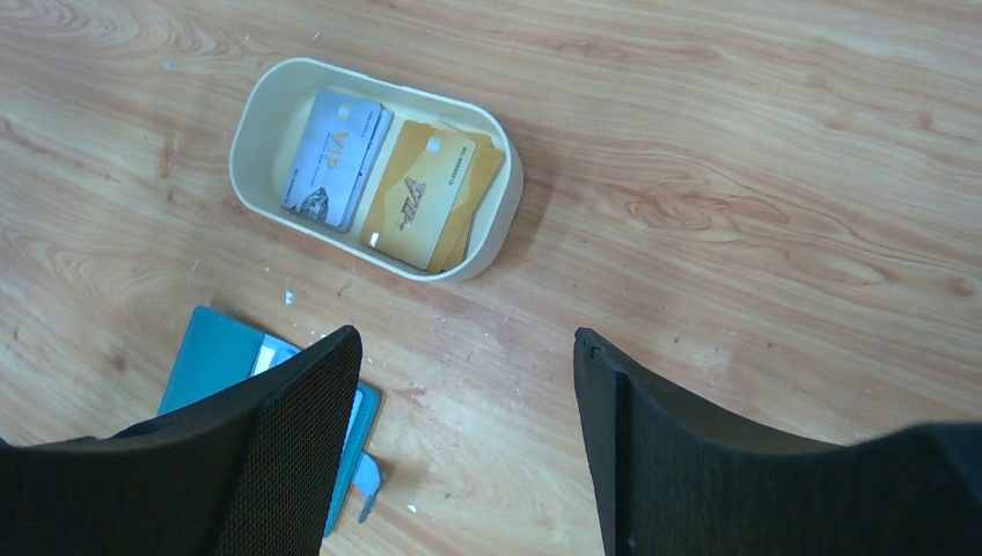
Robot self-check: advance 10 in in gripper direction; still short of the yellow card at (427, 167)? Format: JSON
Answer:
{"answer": false}
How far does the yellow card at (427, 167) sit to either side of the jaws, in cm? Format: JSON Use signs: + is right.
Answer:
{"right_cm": -3.2}
